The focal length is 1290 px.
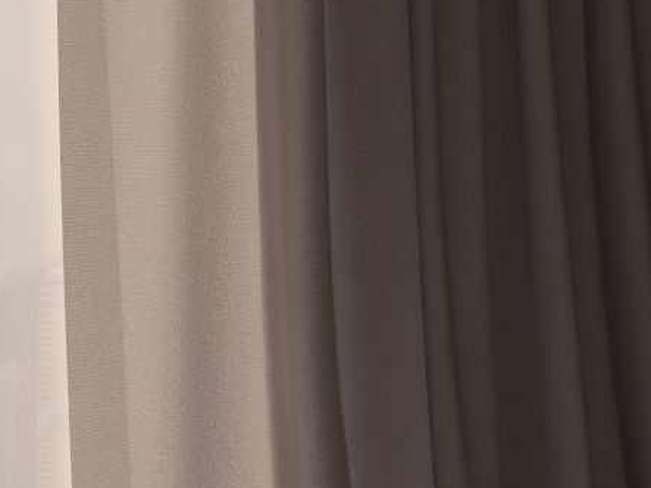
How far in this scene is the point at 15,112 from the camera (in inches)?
60.6

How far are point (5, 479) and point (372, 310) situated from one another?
49cm

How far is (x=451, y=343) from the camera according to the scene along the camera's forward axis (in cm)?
174

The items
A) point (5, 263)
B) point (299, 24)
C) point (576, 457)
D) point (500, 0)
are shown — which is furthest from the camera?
point (500, 0)

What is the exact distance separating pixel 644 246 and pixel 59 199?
0.87 meters

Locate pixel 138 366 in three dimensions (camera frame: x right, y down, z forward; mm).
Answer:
(-221, 146, 1593)

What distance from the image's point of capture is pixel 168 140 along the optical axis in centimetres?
162

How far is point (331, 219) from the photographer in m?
1.70

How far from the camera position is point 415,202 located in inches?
68.3

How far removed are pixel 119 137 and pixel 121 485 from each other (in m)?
0.41

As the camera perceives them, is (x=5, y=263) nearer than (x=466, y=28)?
Yes

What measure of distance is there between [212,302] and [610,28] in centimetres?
80

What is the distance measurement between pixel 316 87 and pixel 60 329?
1.39 feet

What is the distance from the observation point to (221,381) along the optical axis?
1.58m

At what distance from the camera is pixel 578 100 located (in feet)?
6.34

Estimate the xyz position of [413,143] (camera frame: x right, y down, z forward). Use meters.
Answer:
(0.12, -0.14, 1.75)

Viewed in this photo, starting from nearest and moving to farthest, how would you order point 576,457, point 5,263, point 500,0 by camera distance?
point 5,263 → point 576,457 → point 500,0

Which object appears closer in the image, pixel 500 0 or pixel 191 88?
pixel 191 88

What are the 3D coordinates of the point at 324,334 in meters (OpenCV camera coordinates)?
(0.00, 0.11, 1.59)

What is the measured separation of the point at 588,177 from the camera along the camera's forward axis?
75.7 inches

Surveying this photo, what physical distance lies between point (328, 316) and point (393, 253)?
162 mm

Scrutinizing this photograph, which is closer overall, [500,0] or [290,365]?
[290,365]

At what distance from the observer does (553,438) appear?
70.1 inches
